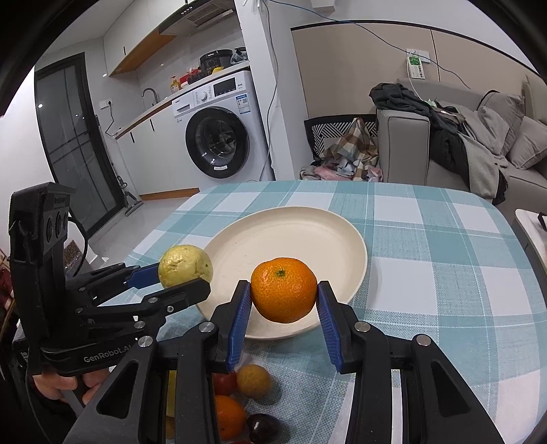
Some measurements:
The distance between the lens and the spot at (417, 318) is 15.8 centimeters.
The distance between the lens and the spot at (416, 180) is 76.8 centimeters.
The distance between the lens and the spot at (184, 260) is 16.1 centimeters.
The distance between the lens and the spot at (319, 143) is 150.7 centimeters.
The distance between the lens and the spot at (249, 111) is 102.8 centimeters.
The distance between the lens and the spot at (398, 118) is 63.6 centimeters.
